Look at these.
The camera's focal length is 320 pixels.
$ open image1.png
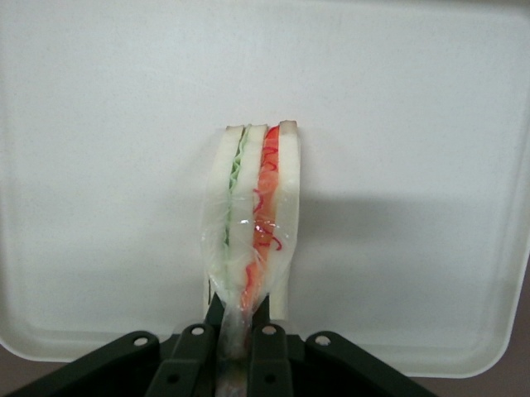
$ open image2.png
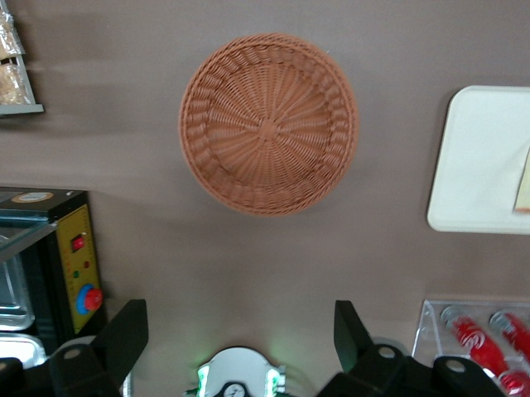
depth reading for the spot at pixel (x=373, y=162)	59.1 cm
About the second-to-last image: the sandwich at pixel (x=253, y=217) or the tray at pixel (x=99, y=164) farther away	the tray
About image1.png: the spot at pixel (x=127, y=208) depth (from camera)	22.4 cm
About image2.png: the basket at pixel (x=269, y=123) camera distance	56.1 cm
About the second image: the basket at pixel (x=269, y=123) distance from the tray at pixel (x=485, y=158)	39.9 cm
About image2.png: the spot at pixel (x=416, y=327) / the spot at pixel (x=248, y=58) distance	65.4 cm
